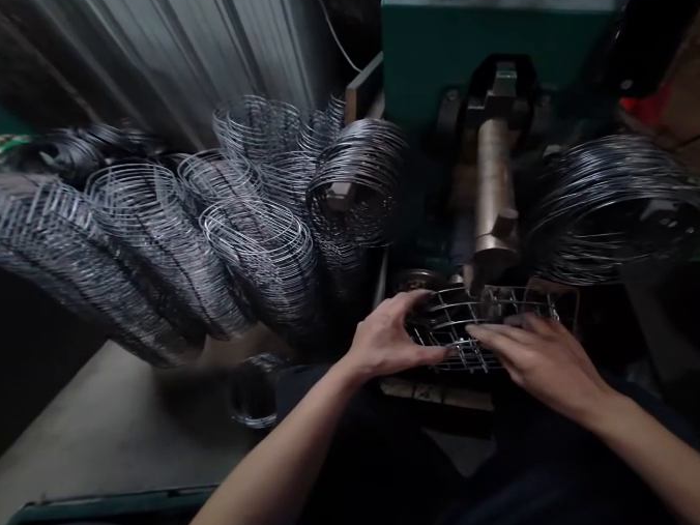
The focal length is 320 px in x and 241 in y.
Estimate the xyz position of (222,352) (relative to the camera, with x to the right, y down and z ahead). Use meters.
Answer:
(-0.399, 0.380, 1.132)

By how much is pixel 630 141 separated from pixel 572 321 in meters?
0.62

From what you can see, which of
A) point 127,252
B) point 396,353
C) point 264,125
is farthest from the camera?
point 264,125

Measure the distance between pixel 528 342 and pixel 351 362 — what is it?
182mm

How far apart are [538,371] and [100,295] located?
34.95 inches

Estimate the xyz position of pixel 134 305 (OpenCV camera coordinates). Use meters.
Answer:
(-0.517, 0.140, 0.891)

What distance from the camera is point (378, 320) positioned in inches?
14.57

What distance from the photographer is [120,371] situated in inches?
44.51

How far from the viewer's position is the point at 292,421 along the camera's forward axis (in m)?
0.33

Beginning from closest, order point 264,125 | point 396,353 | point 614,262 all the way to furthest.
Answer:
point 396,353
point 614,262
point 264,125

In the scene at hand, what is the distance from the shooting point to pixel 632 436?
0.24 m

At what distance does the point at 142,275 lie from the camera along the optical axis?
84.5cm

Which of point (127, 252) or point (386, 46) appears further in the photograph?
point (127, 252)

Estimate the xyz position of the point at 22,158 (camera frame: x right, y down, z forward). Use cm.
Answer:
(-109.8, -47.0, 128.7)

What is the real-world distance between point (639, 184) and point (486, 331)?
0.30 metres

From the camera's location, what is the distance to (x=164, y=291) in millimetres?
908

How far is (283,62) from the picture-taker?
107.3 centimetres

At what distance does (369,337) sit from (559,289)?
74.4cm

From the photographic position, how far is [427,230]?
801 mm

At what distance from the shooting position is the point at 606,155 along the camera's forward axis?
39.3cm

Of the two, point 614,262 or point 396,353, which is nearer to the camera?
point 396,353

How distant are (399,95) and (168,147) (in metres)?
1.34

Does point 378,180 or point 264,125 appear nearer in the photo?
point 378,180
